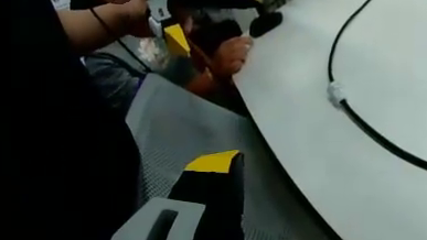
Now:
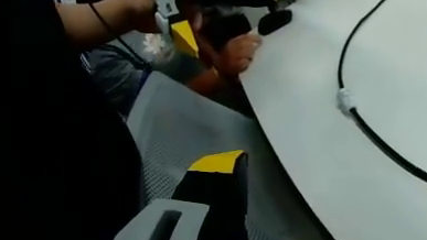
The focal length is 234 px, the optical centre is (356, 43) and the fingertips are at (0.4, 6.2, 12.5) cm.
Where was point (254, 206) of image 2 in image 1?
[251, 205]
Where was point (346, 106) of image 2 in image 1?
[337, 98]
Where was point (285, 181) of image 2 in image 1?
[283, 179]
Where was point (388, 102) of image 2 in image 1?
[378, 94]
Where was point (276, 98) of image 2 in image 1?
[270, 97]
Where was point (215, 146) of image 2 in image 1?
[211, 146]
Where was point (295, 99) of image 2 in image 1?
[287, 96]
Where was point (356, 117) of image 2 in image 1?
[347, 108]
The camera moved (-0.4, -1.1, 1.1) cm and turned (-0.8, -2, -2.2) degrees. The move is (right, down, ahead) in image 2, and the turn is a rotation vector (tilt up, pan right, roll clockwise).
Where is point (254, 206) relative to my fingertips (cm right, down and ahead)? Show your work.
Match in image 1: (251, 205)
Lens distortion: too large to triangulate
Depth ≈ 19.7 cm
Right of the camera ≈ -11.6 cm
Down from the camera ≈ 18.4 cm
From the fingertips = (right, down, depth) - fingertips = (-11.6, 18.4, 19.7) - (0.4, 6.2, 12.5) = (-12.0, 12.2, 7.2) cm
Would closing now pinch that exact spot? no
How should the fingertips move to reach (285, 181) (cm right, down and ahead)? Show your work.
Match in image 1: (283, 179)
Lens distortion: too large to triangulate
Depth ≈ 24.1 cm
Right of the camera ≈ -8.8 cm
Down from the camera ≈ 16.9 cm
From the fingertips = (right, down, depth) - fingertips = (-8.8, 16.9, 24.1) - (0.4, 6.2, 12.5) = (-9.2, 10.7, 11.6) cm
Would closing now pinch that exact spot? no
